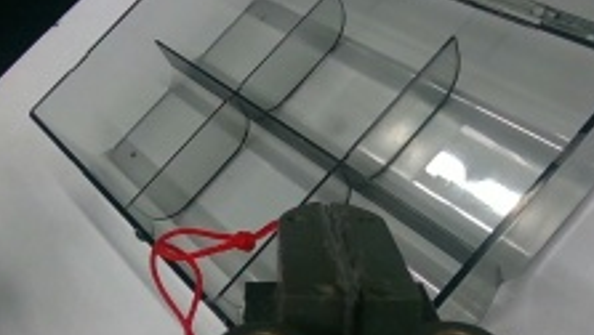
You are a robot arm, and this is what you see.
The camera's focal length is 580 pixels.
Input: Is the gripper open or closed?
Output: The gripper looks closed, with its fingers pressed together.
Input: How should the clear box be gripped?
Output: Gently, by its outer rim.
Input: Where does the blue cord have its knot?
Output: The cord is red; its knot is beside the gripper.
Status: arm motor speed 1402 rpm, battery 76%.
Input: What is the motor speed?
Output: The arm motor speed is 1402 rpm.
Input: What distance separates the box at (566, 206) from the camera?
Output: approx. 167 mm
